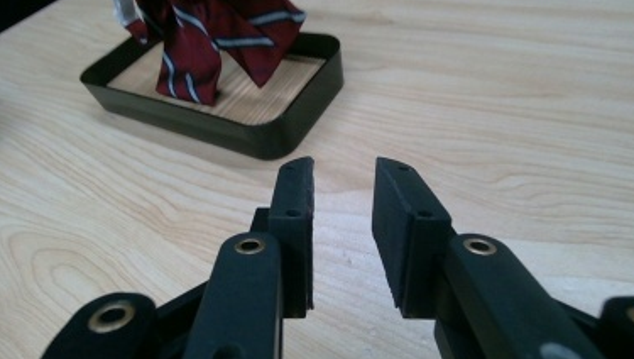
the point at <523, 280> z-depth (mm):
61
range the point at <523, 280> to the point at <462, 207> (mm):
129
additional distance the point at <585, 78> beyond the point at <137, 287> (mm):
34
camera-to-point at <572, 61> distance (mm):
235
